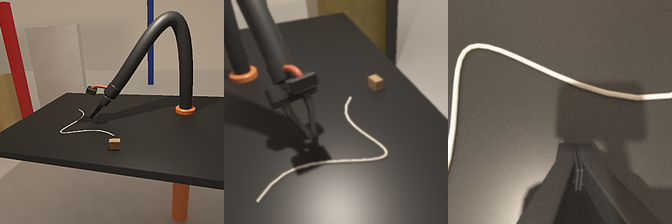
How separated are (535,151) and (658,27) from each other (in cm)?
18.3

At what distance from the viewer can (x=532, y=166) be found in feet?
0.419

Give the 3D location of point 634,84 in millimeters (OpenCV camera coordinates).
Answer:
(71, -26, 150)

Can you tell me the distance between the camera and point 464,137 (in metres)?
0.139

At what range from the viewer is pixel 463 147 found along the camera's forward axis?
136 millimetres

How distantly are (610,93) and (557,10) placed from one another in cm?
12.6

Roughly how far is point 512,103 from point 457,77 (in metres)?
0.065

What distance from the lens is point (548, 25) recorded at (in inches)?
7.16

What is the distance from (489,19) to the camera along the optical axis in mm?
190

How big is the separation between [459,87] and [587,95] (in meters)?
0.127

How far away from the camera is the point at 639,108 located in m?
0.141

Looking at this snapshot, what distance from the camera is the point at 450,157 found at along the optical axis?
13.0 centimetres

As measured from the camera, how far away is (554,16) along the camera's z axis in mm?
187

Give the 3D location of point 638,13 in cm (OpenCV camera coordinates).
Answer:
(8.9, -11.2, 18.2)

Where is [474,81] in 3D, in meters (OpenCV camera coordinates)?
(-0.087, -0.031, 0.159)

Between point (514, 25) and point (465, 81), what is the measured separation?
8.6cm

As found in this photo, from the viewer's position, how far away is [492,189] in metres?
0.123
